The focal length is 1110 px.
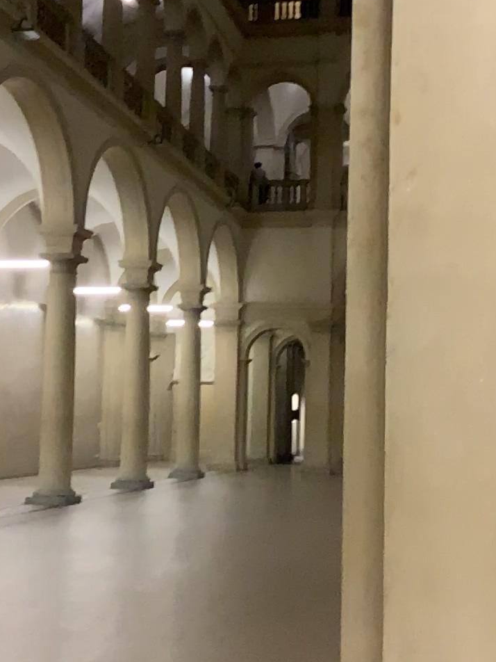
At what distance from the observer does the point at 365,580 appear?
4.16 meters

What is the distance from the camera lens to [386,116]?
4.29m

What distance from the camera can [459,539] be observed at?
407 cm

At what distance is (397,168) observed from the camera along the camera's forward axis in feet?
13.9

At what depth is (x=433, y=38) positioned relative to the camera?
168 inches

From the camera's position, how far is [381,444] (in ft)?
13.7

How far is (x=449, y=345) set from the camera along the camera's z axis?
414 cm

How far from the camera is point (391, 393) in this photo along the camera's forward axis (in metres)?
4.18
